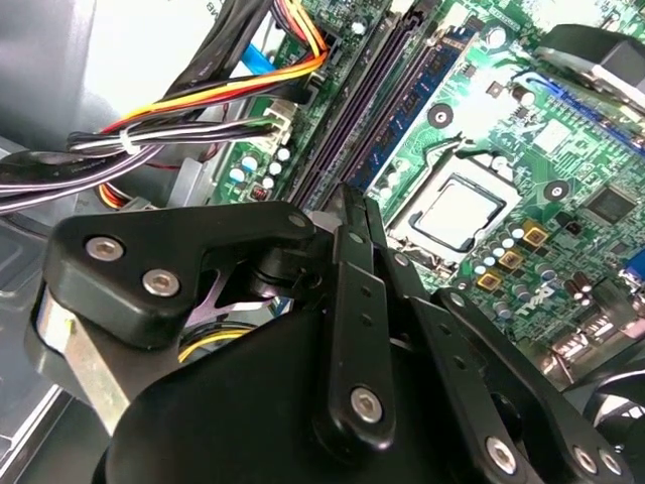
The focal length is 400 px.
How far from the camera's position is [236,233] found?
0.327 feet

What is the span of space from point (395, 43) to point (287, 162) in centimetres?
7.4

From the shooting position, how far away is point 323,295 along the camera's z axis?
0.11 meters

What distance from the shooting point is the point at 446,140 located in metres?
0.20

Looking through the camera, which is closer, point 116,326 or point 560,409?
point 116,326

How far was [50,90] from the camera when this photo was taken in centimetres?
21.4

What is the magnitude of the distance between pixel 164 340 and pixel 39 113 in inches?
8.43

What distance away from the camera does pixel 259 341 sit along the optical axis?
77mm

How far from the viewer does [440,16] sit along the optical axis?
154mm

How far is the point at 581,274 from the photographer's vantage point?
23.0 centimetres

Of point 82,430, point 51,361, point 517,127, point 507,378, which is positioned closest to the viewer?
point 51,361

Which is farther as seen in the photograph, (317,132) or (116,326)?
(317,132)

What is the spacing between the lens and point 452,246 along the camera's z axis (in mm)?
223

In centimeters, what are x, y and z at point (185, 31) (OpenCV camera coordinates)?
(-6.6, -10.0, 19.2)

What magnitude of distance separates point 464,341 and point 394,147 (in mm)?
122

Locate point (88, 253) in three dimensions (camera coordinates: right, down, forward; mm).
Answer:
(-43, 3, 73)

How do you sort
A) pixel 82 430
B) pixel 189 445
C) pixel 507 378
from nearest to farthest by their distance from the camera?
pixel 189 445 → pixel 507 378 → pixel 82 430

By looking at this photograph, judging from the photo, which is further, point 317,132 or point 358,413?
point 317,132

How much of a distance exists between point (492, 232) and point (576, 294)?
6.8 cm

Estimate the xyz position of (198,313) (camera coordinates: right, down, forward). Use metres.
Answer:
(-0.030, 0.018, 0.097)

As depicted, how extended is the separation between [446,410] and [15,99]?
0.26m

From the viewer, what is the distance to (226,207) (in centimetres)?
10.7

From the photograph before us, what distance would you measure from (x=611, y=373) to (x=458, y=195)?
4.75 inches
